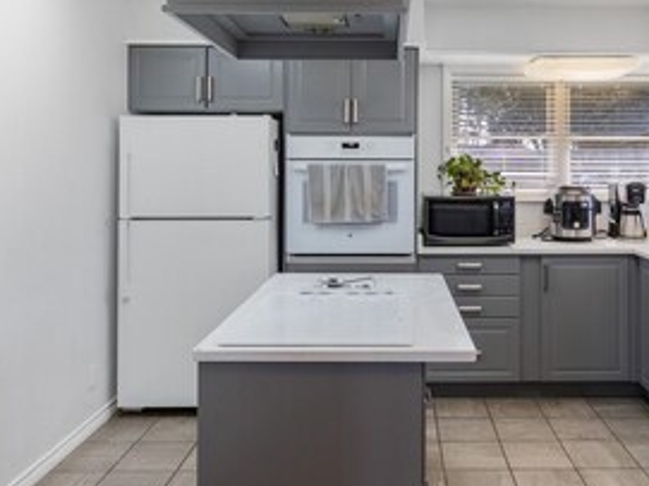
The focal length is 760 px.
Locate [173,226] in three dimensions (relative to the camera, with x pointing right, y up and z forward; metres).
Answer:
(-0.83, 0.11, 4.42)

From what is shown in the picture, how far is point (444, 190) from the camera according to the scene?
5136 millimetres

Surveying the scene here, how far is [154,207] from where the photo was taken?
4.42 meters

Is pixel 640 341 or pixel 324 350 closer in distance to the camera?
pixel 324 350

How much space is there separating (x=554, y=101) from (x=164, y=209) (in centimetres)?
274

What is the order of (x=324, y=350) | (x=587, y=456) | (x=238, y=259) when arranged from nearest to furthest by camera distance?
(x=324, y=350) < (x=587, y=456) < (x=238, y=259)

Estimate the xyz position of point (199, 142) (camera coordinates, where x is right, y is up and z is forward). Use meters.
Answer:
(-0.69, 0.58, 4.38)

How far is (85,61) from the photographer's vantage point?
405cm

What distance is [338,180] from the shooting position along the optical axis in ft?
14.8

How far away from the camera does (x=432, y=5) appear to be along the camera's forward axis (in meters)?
4.73

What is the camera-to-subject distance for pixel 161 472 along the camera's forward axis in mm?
3719

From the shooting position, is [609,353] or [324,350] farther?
[609,353]

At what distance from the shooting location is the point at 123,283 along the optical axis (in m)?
4.44

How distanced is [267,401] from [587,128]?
12.3ft

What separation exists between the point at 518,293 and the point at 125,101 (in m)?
2.62

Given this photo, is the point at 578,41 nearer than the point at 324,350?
No

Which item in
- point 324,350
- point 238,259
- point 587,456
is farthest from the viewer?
point 238,259

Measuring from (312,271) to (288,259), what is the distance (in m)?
0.16

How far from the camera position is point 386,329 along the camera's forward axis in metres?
2.40

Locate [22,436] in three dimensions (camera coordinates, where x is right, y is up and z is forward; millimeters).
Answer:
(-1278, -818, 3569)

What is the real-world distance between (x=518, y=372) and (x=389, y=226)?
1.19 m

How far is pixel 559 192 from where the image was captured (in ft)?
16.1

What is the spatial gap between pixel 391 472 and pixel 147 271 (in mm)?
2549
